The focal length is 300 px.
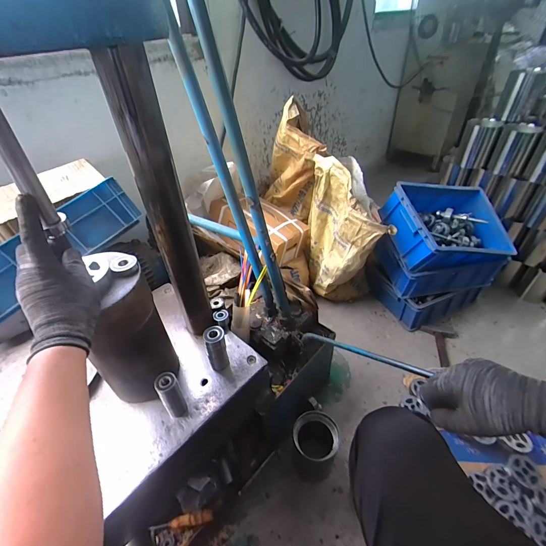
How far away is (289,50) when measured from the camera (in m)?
1.271

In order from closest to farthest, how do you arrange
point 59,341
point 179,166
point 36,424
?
point 36,424
point 59,341
point 179,166

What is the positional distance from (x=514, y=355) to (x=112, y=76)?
1.560 metres

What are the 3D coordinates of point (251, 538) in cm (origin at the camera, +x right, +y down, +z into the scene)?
(-5.6, 67.3, 76.3)

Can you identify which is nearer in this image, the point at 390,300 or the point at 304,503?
the point at 304,503

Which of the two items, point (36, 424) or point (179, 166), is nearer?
point (36, 424)

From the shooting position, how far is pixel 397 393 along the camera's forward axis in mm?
1043

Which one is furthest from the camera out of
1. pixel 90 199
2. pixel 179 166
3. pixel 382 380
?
pixel 179 166

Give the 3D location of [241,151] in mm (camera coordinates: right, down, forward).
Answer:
(-58, -224, 556)

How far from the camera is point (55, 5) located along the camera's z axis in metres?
0.267

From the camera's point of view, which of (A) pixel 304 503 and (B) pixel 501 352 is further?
(B) pixel 501 352

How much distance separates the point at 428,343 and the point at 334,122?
141.2 cm

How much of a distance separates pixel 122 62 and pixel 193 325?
1.599ft

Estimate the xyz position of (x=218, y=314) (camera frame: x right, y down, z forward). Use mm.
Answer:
(-128, 97, 705)

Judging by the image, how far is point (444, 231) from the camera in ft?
3.626

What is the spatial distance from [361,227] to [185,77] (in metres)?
0.639

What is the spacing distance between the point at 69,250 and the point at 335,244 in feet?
2.827

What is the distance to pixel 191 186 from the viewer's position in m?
1.245

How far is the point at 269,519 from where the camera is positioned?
2.625 ft

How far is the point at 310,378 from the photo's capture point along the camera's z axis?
3.260ft

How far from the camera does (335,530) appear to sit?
2.554 ft

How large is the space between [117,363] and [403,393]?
930 millimetres

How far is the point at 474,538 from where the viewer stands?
0.427 m
